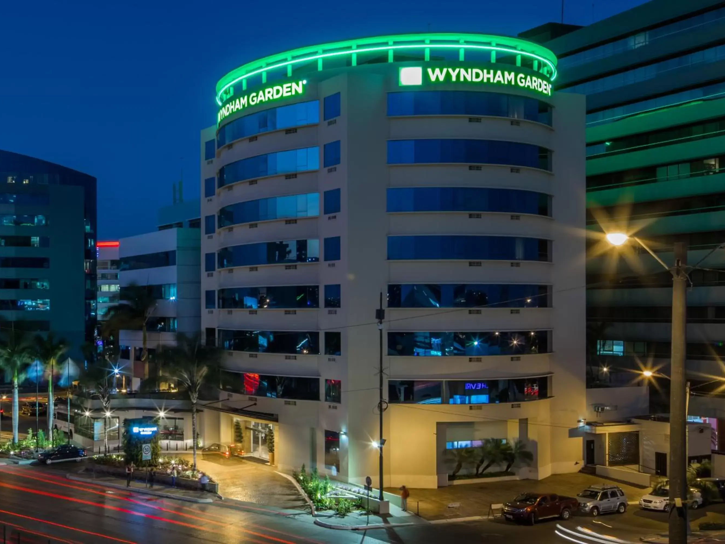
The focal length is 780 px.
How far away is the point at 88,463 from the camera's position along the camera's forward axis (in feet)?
176

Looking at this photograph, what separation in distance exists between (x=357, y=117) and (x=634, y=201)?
3124 centimetres

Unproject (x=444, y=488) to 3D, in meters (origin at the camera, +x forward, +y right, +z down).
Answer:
(47.94, 5.01, 13.28)

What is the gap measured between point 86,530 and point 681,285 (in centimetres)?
2898

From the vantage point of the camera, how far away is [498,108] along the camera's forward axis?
166ft

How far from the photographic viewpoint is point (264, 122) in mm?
54738

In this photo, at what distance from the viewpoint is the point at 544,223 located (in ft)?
173

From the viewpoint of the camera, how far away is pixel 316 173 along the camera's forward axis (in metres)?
52.0

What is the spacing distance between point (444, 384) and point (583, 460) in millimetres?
12597

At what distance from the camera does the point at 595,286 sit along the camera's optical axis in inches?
2823

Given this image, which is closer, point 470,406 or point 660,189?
point 470,406

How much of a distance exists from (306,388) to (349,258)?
31.2 feet

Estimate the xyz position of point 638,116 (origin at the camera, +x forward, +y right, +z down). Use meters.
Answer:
(69.79, 24.62, -13.89)

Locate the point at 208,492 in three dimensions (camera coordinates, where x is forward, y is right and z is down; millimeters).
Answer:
(45693, -9056, 12920)

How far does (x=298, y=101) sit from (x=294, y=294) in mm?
13081

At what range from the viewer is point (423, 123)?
49839mm

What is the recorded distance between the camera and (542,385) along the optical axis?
51.7m

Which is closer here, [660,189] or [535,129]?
[535,129]

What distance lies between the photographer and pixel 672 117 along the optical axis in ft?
218

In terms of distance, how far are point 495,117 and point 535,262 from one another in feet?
32.3

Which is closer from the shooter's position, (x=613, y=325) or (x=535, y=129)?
(x=535, y=129)
